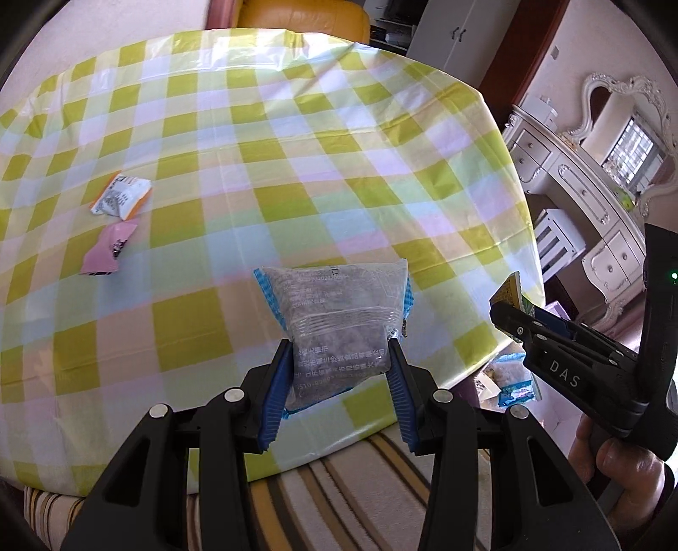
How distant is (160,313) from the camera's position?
0.531 ft

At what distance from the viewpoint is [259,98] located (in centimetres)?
35.4

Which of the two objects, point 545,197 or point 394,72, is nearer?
point 394,72

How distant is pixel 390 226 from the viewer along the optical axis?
277 mm

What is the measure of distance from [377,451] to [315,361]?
0.092 m

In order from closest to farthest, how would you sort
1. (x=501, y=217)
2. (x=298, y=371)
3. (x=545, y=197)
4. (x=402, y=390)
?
(x=402, y=390) → (x=298, y=371) → (x=501, y=217) → (x=545, y=197)

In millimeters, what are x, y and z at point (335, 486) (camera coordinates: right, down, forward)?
(-2, 120, 120)

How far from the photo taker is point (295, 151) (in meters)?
0.316

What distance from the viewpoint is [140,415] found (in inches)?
4.68

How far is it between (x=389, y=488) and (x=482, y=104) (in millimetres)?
468

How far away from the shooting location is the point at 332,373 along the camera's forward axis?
4.20 inches

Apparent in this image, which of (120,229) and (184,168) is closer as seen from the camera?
(120,229)

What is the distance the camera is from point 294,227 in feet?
0.790

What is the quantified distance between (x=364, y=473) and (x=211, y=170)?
32.7cm

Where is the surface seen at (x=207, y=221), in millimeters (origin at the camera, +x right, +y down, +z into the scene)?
(-125, -57, 218)

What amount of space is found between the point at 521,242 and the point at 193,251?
393 mm

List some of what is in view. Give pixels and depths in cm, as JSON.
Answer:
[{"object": "checked table", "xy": [296, 169], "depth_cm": 29.5}]

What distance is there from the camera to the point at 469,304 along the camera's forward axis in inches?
9.58
